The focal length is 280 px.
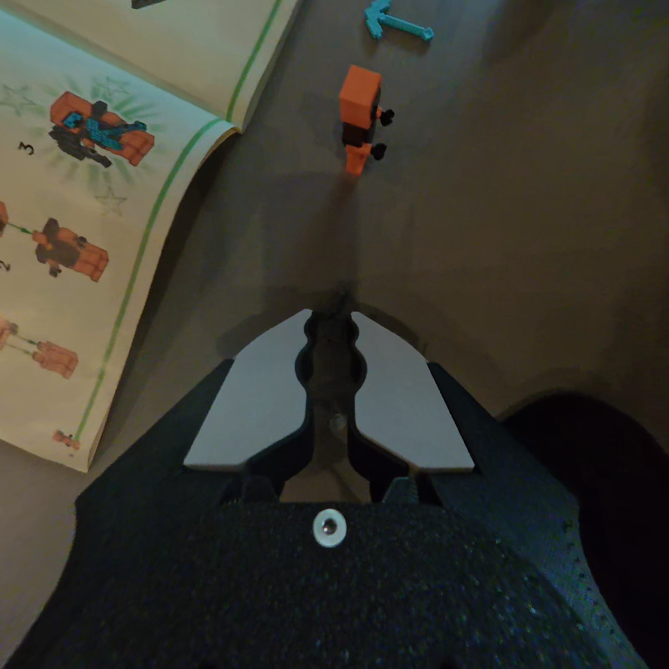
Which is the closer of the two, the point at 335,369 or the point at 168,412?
the point at 168,412

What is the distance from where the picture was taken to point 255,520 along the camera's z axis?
0.050 metres

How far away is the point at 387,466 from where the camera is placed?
67 mm

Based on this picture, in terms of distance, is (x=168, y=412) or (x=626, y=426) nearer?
(x=168, y=412)

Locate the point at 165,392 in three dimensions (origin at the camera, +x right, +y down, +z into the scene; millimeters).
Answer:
(-87, 30, 145)

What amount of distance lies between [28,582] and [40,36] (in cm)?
25.8

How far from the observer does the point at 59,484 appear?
0.144 m

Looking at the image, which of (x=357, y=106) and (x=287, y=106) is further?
(x=287, y=106)

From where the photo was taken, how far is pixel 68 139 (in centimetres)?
11.1

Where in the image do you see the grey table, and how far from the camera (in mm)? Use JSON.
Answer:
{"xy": [507, 235], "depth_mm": 150}

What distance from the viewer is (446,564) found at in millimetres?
45

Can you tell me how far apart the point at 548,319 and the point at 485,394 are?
5.3 cm

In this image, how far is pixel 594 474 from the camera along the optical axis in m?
0.144

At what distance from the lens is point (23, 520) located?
14.4 cm

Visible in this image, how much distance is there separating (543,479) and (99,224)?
0.172 metres

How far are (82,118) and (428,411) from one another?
0.169 metres

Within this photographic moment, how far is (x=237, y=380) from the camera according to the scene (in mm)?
86

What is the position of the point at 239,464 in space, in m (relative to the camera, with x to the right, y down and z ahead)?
(-0.021, 0.029, 0.063)
